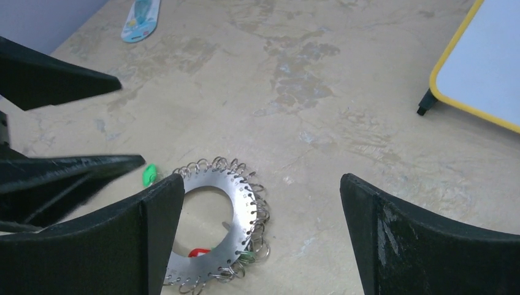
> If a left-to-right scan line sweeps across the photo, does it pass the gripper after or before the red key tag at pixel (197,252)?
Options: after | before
after
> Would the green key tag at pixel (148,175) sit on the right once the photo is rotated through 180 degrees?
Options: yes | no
yes
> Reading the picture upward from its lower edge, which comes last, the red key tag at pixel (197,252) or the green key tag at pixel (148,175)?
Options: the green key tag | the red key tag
the green key tag
